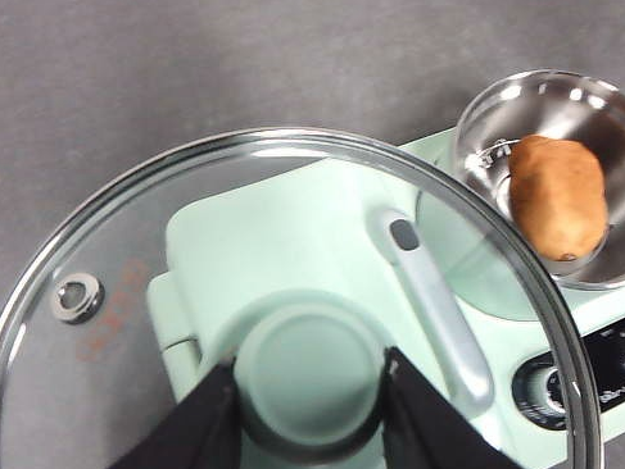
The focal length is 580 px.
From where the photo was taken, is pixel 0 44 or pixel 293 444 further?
pixel 0 44

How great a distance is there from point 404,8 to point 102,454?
0.544m

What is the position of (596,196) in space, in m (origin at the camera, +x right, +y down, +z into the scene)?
(0.182, -0.024, 0.377)

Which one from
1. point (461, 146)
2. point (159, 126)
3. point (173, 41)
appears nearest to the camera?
point (461, 146)

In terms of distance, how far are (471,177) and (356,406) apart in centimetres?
32.5

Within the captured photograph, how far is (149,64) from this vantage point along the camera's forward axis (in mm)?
547

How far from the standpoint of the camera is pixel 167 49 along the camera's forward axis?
1.823 ft

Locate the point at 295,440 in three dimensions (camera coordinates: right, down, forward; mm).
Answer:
(-3, 35, 100)

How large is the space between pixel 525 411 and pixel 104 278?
328mm

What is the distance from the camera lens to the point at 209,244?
202 millimetres

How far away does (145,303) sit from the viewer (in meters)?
0.178

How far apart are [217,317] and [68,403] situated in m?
0.053

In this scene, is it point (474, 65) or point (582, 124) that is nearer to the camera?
point (582, 124)

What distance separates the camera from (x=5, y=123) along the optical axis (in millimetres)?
511

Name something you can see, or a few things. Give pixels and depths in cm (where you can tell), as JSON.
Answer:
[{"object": "potato", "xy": [557, 195], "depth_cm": 37.3}, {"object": "glass lid", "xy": [121, 256]}]

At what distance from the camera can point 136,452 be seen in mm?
83

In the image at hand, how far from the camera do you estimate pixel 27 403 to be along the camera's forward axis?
0.497ft

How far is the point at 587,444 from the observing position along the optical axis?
152 millimetres
